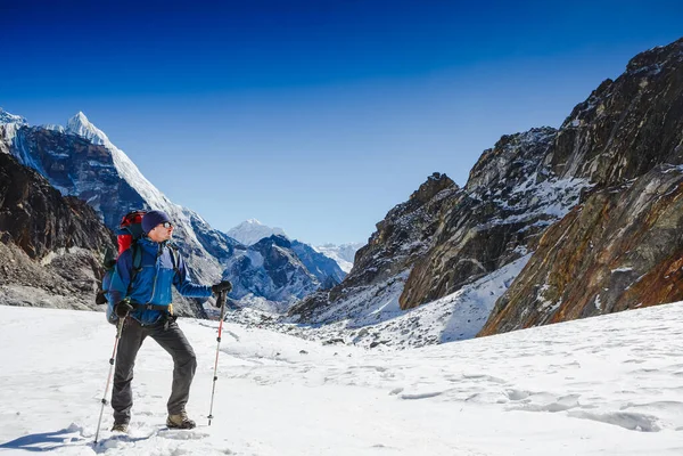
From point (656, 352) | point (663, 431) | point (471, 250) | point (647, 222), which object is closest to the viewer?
point (663, 431)

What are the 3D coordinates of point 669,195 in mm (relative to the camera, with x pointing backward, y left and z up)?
(-20828, -15672, 1548)

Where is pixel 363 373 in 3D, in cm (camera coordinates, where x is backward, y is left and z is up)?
(-947, -48, -315)

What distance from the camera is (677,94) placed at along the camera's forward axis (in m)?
38.9

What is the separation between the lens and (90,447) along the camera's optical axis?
13.5ft

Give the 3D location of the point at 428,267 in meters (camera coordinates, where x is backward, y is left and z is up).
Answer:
(-63.41, -12.65, -5.71)

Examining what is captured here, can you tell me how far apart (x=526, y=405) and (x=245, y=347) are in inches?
508

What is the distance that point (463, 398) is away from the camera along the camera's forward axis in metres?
6.43

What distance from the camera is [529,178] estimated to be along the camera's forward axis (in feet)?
208

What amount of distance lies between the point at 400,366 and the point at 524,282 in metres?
24.7

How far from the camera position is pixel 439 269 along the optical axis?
60.0m

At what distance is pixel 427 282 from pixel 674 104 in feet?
111

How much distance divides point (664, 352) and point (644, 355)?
30 cm

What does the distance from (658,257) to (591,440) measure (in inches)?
711

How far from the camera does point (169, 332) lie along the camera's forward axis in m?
5.26

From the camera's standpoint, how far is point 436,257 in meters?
63.6

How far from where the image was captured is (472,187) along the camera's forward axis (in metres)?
79.9

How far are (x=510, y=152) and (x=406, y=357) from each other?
68.8 m

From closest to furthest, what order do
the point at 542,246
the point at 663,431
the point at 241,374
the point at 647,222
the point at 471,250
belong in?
the point at 663,431 < the point at 241,374 < the point at 647,222 < the point at 542,246 < the point at 471,250

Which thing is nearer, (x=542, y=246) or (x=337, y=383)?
(x=337, y=383)

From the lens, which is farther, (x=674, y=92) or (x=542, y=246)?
(x=674, y=92)

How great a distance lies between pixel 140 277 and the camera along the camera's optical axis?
5223 millimetres

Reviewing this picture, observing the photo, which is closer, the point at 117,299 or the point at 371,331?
the point at 117,299
